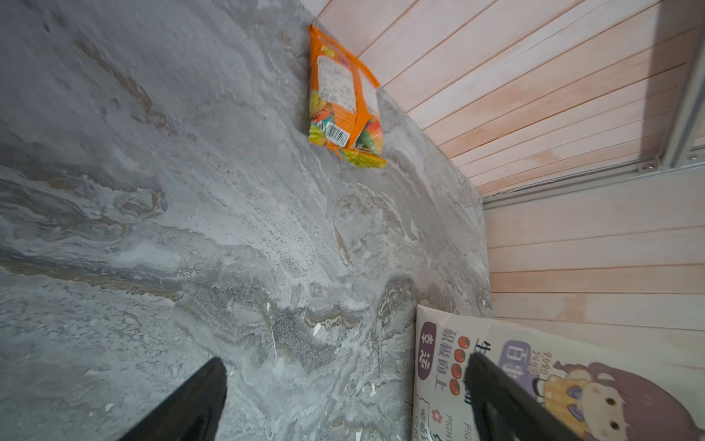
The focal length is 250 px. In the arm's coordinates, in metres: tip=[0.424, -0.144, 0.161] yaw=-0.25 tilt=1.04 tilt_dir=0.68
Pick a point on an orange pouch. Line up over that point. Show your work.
Orange pouch: at (343, 109)
Where the gripper would land: (215, 336)
Error right in the picture ~ 0.090 m
Error up in the picture ~ 0.224 m
Picture right, in the arm's axes = (cos(yaw), sin(yaw)) = (cos(-0.25), sin(-0.25)) = (0.969, -0.247)
Picture up, in the arm's axes = (-sin(yaw), cos(yaw)) = (0.247, 0.969)
Move = error right * picture right + error up * picture up = 0.090 * (0.969, -0.247) + 0.224 * (0.247, 0.969) = (0.143, 0.195) m
Target = tip + move = (0.424, -0.144) + (0.143, 0.195) = (0.567, 0.051) m
Distance to move = sqrt(0.143**2 + 0.195**2) = 0.242 m
Lined up to begin with (within 0.02 m)? 0.242 >= 0.02, so no
